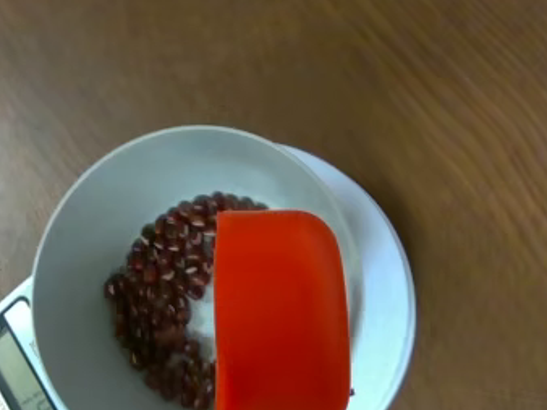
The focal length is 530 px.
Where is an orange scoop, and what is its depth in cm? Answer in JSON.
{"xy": [282, 303], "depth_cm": 11.4}
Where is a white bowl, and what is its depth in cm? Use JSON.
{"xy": [185, 161], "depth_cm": 20.7}
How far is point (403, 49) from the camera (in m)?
0.262
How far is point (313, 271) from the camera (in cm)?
11.8
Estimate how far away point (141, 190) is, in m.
0.216
